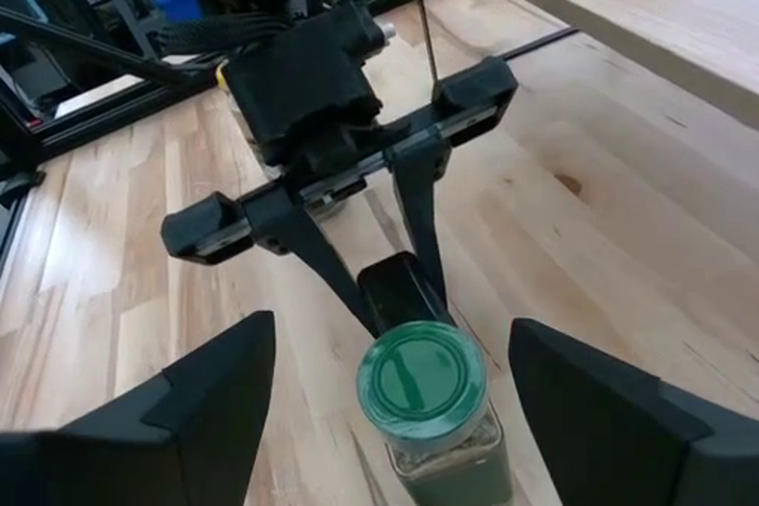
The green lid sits 6.3 centimeters from the gripper's fingertips.
